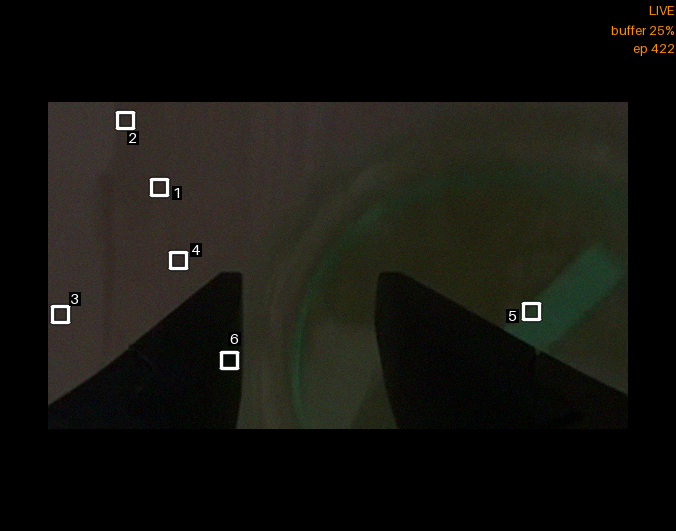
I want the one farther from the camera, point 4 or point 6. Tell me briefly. Point 4 sits farther back.
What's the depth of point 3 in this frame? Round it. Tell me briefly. About 20 centimetres.
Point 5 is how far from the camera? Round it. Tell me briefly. About 18 centimetres.
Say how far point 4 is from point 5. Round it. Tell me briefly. That's roughly 11 centimetres.
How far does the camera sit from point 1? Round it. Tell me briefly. Its depth is about 19 centimetres.
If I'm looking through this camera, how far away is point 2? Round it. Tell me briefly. Close to 19 centimetres.
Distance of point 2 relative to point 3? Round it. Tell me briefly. Estimated: 7 centimetres.
